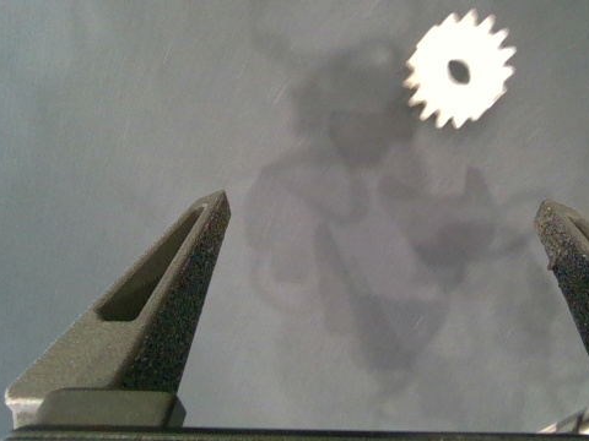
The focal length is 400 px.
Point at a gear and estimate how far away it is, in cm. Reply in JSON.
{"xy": [460, 41], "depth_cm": 16.9}
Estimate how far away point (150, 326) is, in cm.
7.5
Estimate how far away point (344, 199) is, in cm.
21.3
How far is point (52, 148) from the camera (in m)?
0.198
